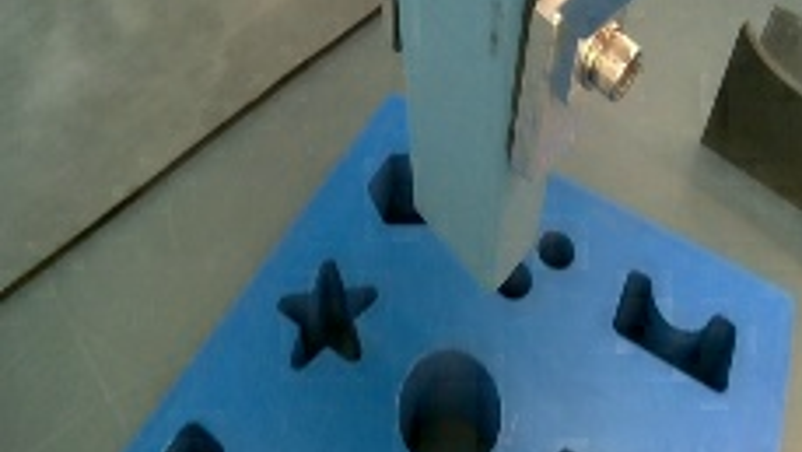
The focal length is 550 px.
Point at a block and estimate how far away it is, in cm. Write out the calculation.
Pixel: (576, 446)
Endpoints: (190, 366), (786, 366)
Size in the image = 786 − 190 = 596 px
True size ≈ 26.1 cm
Distance from the camera = focal length × true size ÷ size in the image = 550 × 26.1 ÷ 596 = 24.1 cm
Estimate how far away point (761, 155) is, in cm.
35.7
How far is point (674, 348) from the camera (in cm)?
25.7
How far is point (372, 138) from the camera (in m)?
0.314
